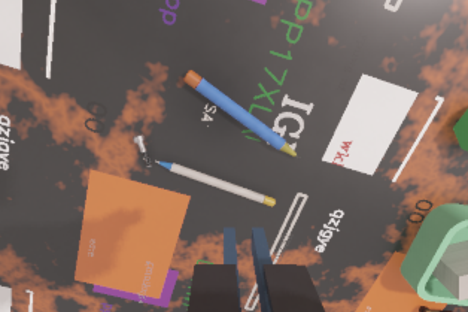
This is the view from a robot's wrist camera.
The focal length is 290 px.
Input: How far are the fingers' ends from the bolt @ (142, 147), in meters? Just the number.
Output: 0.133
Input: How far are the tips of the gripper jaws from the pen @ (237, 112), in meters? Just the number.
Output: 0.114
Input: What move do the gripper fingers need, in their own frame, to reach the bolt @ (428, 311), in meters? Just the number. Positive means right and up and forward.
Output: (+0.213, -0.164, +0.121)
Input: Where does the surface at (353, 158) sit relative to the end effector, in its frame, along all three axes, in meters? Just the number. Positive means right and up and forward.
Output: (+0.105, +0.007, +0.118)
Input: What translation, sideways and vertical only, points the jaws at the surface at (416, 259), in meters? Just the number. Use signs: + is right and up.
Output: (+0.178, -0.092)
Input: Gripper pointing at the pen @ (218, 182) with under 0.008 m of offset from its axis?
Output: Nope
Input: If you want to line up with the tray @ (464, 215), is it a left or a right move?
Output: right
